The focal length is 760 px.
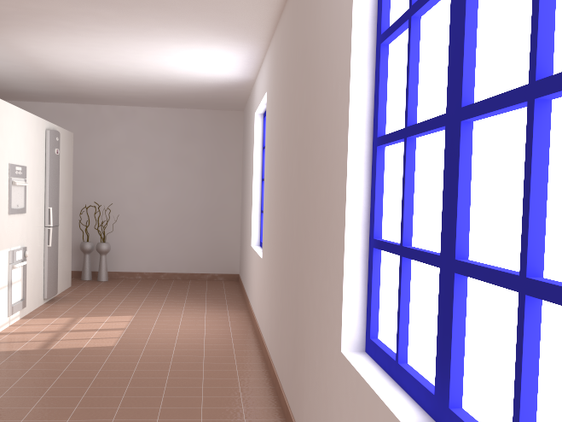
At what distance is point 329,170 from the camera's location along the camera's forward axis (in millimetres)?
2953

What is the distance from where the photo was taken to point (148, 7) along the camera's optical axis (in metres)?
5.22

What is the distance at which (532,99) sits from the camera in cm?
130

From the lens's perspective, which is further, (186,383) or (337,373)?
(186,383)

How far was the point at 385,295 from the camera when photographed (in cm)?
259

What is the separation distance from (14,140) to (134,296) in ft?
9.08

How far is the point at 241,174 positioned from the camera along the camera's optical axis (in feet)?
36.8

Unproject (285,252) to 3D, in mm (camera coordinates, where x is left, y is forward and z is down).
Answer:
(-26, 4571, 251)

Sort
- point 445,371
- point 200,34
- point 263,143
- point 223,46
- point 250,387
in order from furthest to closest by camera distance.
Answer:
1. point 263,143
2. point 223,46
3. point 200,34
4. point 250,387
5. point 445,371

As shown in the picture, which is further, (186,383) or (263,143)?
(263,143)

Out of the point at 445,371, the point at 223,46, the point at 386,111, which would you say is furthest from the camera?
the point at 223,46

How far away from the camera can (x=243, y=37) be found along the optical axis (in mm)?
6066

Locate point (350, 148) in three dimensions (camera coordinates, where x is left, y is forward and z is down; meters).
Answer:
(-0.24, 2.57, -0.21)

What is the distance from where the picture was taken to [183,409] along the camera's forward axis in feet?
14.2

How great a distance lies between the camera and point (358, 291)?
2581 millimetres

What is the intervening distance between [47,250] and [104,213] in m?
2.75

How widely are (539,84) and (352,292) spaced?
4.61ft

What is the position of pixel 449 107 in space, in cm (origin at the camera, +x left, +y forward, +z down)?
(-39, 176, -24)

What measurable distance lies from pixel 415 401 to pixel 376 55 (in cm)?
119

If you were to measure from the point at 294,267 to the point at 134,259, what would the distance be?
7.40 m

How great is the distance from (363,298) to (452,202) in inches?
36.8

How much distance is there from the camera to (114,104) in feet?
35.8
